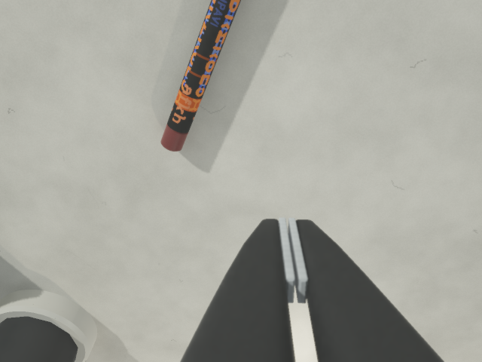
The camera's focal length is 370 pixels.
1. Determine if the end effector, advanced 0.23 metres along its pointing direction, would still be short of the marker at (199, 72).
No
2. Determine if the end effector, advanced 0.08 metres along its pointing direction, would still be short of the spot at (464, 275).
Yes
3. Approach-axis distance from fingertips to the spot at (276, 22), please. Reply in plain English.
The spot at (276, 22) lies ahead of the gripper tips, along the gripper axis, by 0.113 metres.
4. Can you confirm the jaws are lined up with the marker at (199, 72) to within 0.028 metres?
No
